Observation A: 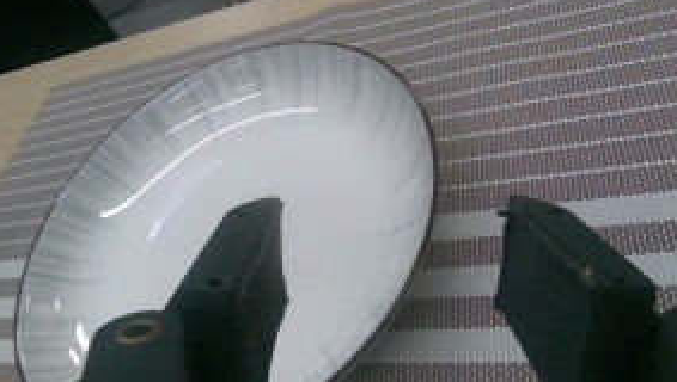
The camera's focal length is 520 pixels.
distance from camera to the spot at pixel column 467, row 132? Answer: around 219 millimetres
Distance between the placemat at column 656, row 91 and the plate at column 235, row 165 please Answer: around 182 millimetres
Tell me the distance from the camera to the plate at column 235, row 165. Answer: around 253 millimetres
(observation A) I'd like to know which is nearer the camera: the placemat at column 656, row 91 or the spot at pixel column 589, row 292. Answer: the spot at pixel column 589, row 292
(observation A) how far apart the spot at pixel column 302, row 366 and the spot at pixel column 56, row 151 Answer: around 245 millimetres
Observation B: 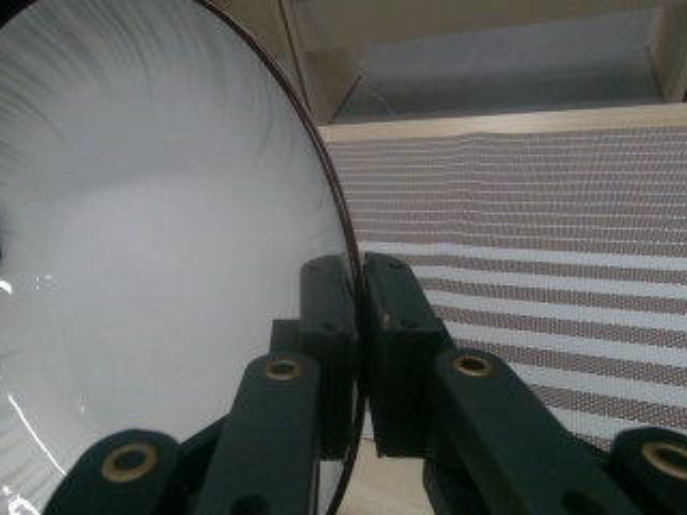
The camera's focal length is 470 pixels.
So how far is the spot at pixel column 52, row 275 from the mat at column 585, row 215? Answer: around 323 millimetres
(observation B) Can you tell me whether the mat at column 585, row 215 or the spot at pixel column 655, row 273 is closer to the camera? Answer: the spot at pixel column 655, row 273
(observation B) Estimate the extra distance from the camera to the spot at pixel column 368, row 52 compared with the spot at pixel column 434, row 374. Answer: around 2358 millimetres
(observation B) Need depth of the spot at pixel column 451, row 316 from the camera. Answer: around 291 millimetres
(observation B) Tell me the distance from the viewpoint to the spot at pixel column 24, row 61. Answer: around 145 millimetres
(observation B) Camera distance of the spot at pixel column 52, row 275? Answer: around 175 millimetres
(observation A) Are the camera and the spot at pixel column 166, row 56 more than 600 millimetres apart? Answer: nope
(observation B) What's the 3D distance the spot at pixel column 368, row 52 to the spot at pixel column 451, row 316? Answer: around 2403 millimetres
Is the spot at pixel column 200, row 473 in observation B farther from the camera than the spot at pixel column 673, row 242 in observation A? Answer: nope
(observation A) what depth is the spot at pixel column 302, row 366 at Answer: around 185 millimetres
